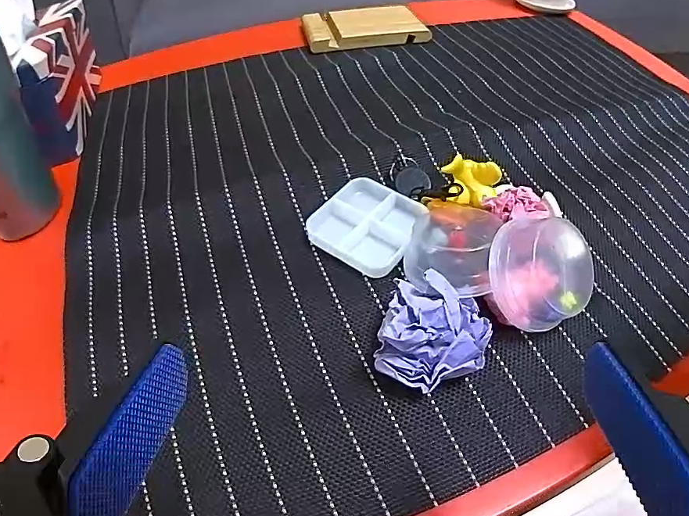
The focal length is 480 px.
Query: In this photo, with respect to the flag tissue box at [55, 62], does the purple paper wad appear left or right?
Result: right
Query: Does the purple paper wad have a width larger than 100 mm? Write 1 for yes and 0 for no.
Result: 0
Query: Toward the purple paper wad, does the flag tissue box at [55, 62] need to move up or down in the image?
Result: down
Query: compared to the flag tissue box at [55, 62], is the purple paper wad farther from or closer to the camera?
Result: closer
